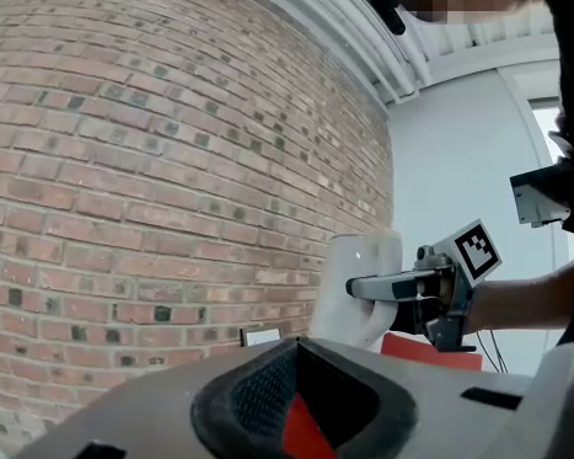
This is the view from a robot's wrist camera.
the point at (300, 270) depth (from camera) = 26.1 inches
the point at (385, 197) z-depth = 47.1 inches
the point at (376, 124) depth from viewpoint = 48.8 inches
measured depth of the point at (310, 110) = 30.3 inches
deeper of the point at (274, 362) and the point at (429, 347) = the point at (429, 347)
